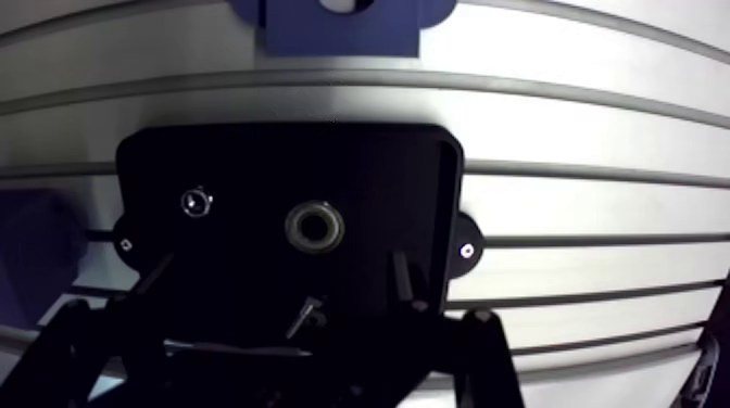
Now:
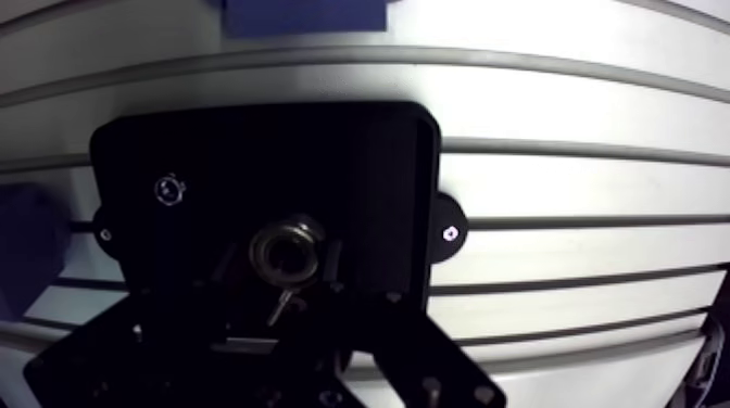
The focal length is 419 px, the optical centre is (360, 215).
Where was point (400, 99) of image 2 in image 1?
[425, 122]
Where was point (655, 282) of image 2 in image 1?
[654, 298]
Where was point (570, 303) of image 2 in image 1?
[575, 317]
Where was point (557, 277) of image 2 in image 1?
[563, 292]
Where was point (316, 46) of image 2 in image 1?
[348, 68]
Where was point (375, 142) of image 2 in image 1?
[400, 162]
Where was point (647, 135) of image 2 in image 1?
[650, 158]
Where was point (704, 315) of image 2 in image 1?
[700, 329]
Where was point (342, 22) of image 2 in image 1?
[378, 47]
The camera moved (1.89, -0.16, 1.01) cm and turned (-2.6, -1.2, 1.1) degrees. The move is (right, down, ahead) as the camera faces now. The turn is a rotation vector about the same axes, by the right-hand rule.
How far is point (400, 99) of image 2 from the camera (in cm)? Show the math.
Same point in image 1: (425, 122)
Lens distortion: small
Corrected for the turn = (425, 122) rotated by (2.6, 1.2, -1.1) degrees = (433, 100)
Shift in x = 433 - 400 = 33 px
Pixels from centre = 433 - 360 = 73 px
Depth = (focal length · move right - pixels from centre · move ahead) / shift = (419 · 1.89 - 73 · 1.01) / 33 = (791.91 - 73.73) / 33 = 718.18 / 33 = 21.8 cm
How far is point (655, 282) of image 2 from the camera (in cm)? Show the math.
Same point in image 1: (654, 298)
Lens distortion: too large to triangulate
Estimated depth ≈ 27.7 cm
